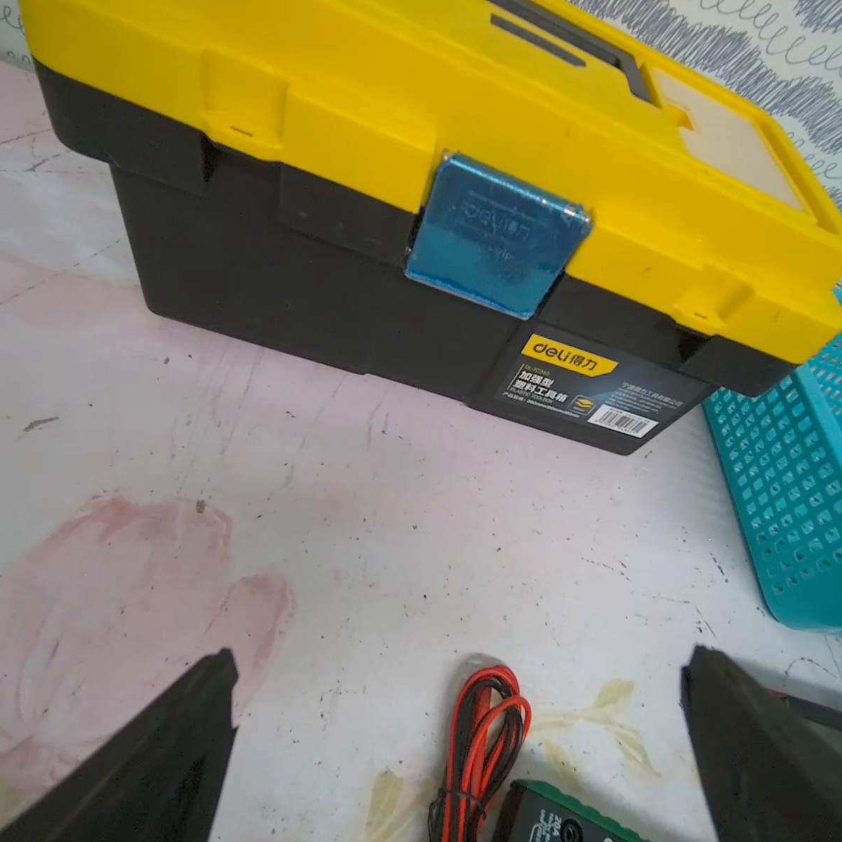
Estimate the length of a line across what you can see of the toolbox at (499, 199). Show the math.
True span ≈ 33.7 cm
Opposite edges: (35, 59), (836, 301)
Apparent span = √((836 − 35)² + (301 − 59)²) = 837 px
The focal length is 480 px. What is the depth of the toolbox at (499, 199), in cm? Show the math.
Distance = focal length × true span / apparent span = 480 × 33.7 / 837 = 19.3 cm
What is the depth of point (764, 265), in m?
0.213
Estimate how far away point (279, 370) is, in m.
0.289
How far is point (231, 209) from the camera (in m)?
0.210
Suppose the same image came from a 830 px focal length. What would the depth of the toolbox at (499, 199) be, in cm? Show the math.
Distance = focal length × true span / apparent span = 830 × 33.7 / 837 = 33.4 cm
